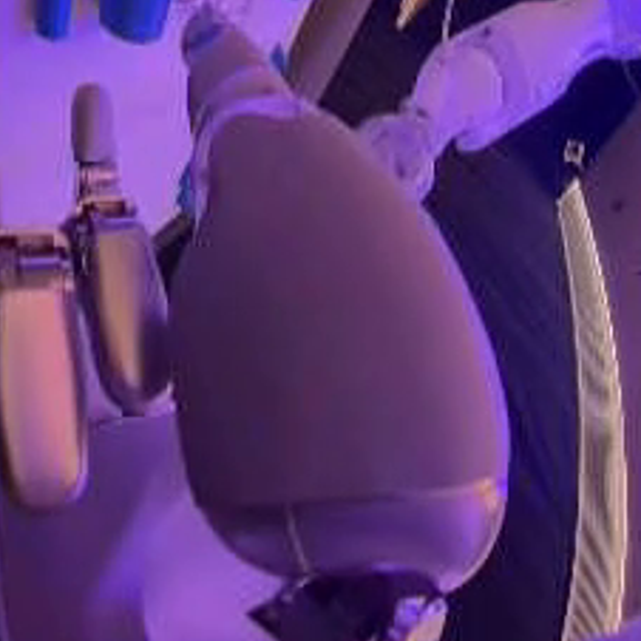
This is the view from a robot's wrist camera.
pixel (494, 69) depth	39.1 cm
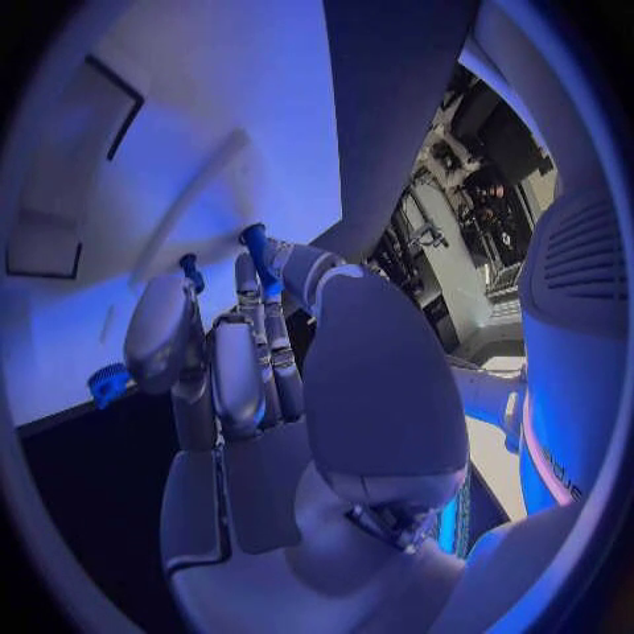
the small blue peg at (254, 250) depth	11.5 cm
